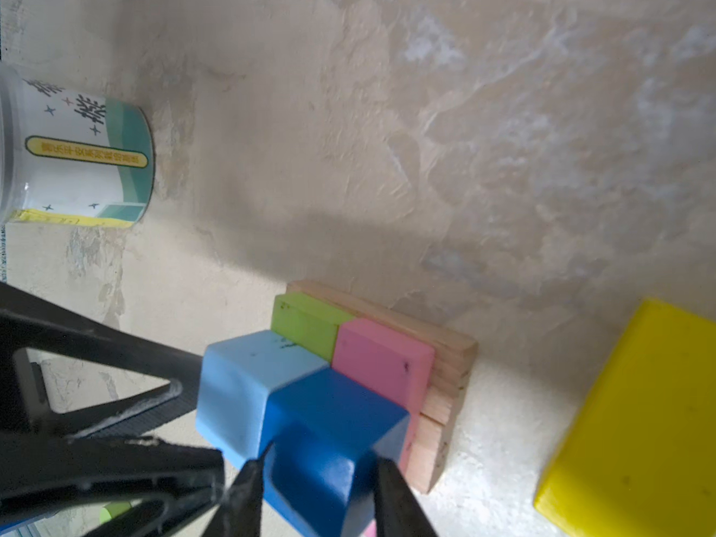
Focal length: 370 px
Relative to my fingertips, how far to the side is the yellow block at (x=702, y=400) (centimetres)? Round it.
I'd say 9 cm right.
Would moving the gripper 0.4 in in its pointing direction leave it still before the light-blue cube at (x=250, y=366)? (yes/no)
yes
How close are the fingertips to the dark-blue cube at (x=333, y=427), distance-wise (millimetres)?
15 mm from the fingertips.
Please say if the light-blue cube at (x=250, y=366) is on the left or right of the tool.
My answer: left.
